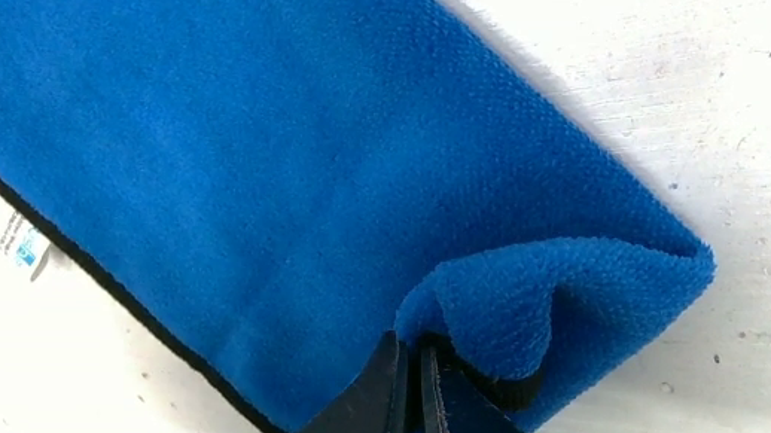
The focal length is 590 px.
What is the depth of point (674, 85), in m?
0.111
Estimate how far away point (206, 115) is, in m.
0.155
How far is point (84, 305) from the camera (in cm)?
22.4
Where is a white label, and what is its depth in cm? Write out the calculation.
Position in the image: (24, 244)
Edge pixels: (4, 228), (43, 263)
Size in pixels = √((43 - 4)² + (263 - 228)²) = 52 px
True size ≈ 2.1 cm
Depth = focal length × true size / size in pixels = 590 × 2.1 / 52 = 23.8 cm
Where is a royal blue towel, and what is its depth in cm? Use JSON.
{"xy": [282, 152], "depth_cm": 14.8}
